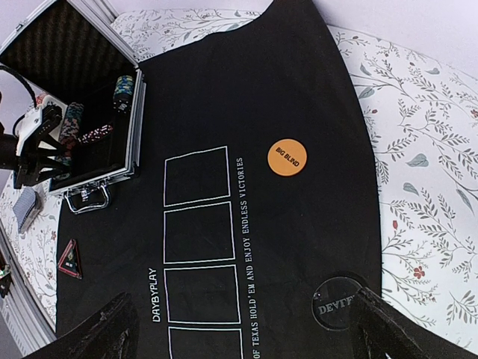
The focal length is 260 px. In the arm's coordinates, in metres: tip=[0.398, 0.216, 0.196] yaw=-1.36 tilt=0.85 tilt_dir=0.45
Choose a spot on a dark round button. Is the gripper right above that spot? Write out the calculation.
Dark round button: pixel (332, 298)
Where the gripper would land: (287, 285)
Offset right in the picture ≈ 0.048 m
Offset up in the picture ≈ -0.018 m
Picture right, in the arm's axes = (cos(yaw), sin(yaw)) = (cos(-1.36), sin(-1.36)) = (0.209, -0.978)
Picture up, in the arm's axes = (-sin(yaw), cos(yaw)) = (0.978, 0.209)
Move = offset right · picture right + offset up · picture up = 0.048 · (0.209, -0.978) + (-0.018) · (0.978, 0.209) = (-0.008, -0.051) m
Goal = tip + move = (0.398, 0.216) + (-0.008, -0.051) = (0.390, 0.165) m
Distance to move = √((-0.008)² + (-0.051)²) = 0.052 m
Lined up (within 0.02 m)? 0.052 ≥ 0.02, so no
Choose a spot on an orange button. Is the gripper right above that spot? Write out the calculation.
Orange button: pixel (287, 153)
Where the gripper would land: (287, 285)
Offset right in the picture ≈ 0.011 m
Offset up in the picture ≈ 0.156 m
Picture right, in the arm's axes = (cos(yaw), sin(yaw)) = (cos(-1.36), sin(-1.36)) = (0.209, -0.978)
Picture up, in the arm's axes = (-sin(yaw), cos(yaw)) = (0.978, 0.209)
Move = offset right · picture right + offset up · picture up = 0.011 · (0.209, -0.978) + 0.156 · (0.978, 0.209) = (0.155, 0.022) m
Goal = tip + move = (0.398, 0.216) + (0.155, 0.022) = (0.553, 0.238) m
Distance to move = √(0.155² + 0.022²) = 0.157 m
Lined up (within 0.02 m)? 0.157 ≥ 0.02, so no
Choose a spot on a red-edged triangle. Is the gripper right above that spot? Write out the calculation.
Red-edged triangle: pixel (69, 263)
Where the gripper would land: (287, 285)
Offset right in the picture ≈ -0.352 m
Offset up in the picture ≈ 0.015 m
Picture right, in the arm's axes = (cos(yaw), sin(yaw)) = (cos(-1.36), sin(-1.36)) = (0.209, -0.978)
Picture up, in the arm's axes = (-sin(yaw), cos(yaw)) = (0.978, 0.209)
Move = offset right · picture right + offset up · picture up = -0.352 · (0.209, -0.978) + 0.015 · (0.978, 0.209) = (-0.059, 0.347) m
Goal = tip + move = (0.398, 0.216) + (-0.059, 0.347) = (0.339, 0.563) m
Distance to move = √((-0.059)² + 0.347²) = 0.352 m
Lined up (within 0.02 m)? 0.352 ≥ 0.02, so no
